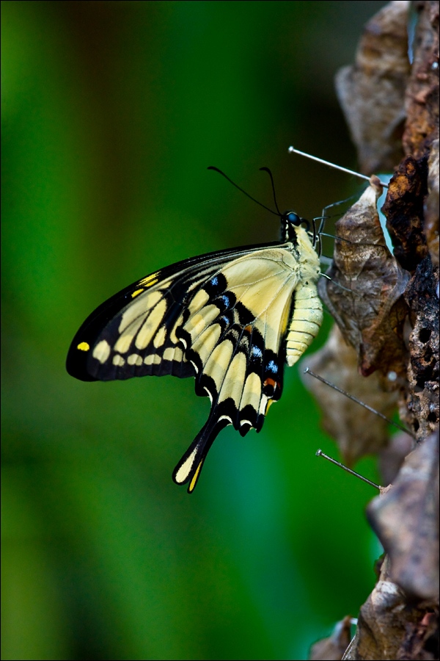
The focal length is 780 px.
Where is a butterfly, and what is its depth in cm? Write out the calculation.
Pixel: (211, 330)
Edges: (75, 377), (317, 280)
Size in pixels = sqrt((317 - 75)**2 + (377 - 280)**2) = 261 px
True size ~ 6.4 cm
Depth = focal length * true size / size in pixels = 780 * 6.4 / 261 = 19.1 cm
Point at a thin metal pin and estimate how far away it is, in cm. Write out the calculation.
Pixel: (358, 401)
Edges: (306, 369), (414, 436)
Size in pixels = sqrt((414 - 306)**2 + (436 - 369)**2) = 127 px
True size ~ 2.6 cm
Depth = focal length * true size / size in pixels = 780 * 2.6 / 127 = 16.0 cm
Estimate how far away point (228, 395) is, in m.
0.190
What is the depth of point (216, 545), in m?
0.249
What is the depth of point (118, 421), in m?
0.258
